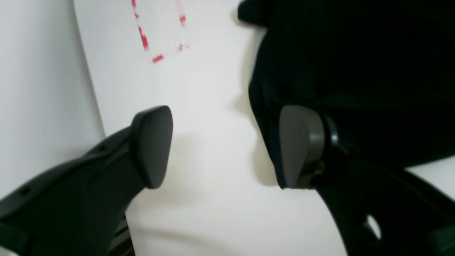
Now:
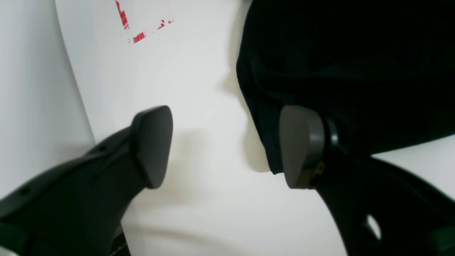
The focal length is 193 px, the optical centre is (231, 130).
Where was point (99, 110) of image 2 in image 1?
[116, 123]
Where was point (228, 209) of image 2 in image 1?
[236, 222]
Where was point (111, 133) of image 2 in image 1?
hidden
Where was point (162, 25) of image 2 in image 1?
[180, 49]
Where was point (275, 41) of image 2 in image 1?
[284, 68]
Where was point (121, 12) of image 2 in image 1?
[142, 36]
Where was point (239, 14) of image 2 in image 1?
[252, 43]
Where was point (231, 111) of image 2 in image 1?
[242, 129]
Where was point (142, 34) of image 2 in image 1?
[161, 56]
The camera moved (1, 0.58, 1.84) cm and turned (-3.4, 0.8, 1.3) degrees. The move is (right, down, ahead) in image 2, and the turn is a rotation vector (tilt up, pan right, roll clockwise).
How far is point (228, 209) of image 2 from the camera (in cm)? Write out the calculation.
Same point in image 1: (236, 222)
Lens distortion: small
Corrected for the turn = (236, 222) rotated by (3.4, -0.8, -1.3) degrees = (235, 208)
Parallax in x = 235 - 228 = 7 px, too small to triangulate
Depth ≈ 24.8 cm
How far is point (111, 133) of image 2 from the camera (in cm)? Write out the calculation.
Same point in image 1: hidden, so can't triangulate
Depth ≈ 32.6 cm
